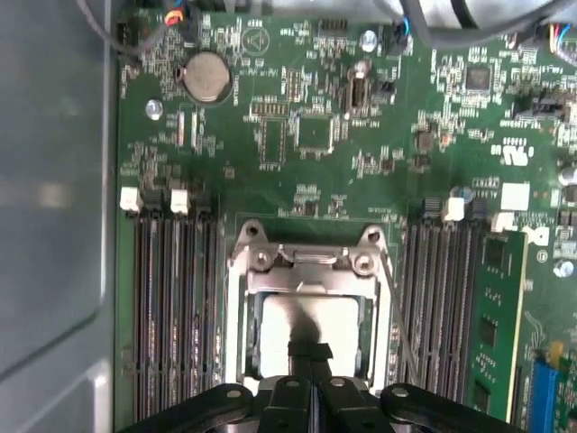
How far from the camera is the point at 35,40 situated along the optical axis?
0.111 metres

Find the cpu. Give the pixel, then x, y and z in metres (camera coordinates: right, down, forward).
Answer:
(338, 329), at (0.023, 0.050, 0.163)

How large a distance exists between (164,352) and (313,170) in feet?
0.364

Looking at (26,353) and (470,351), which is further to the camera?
(470,351)

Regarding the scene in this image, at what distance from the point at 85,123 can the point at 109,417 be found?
0.138 meters

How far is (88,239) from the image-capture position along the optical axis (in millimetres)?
147

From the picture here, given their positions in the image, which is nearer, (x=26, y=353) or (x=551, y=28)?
(x=26, y=353)

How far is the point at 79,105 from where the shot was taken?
0.447ft

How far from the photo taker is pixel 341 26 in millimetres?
158

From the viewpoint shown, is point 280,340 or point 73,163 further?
point 280,340

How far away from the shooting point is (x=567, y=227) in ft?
0.560

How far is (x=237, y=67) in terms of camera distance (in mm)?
162

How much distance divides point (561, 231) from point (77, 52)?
0.226m

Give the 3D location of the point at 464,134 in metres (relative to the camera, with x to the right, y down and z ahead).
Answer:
(0.083, -0.040, 0.166)

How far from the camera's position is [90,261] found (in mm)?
149

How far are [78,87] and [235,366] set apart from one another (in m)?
0.137

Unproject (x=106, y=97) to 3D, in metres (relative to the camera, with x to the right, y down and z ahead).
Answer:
(-0.080, -0.054, 0.156)

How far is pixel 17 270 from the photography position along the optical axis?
0.107 metres
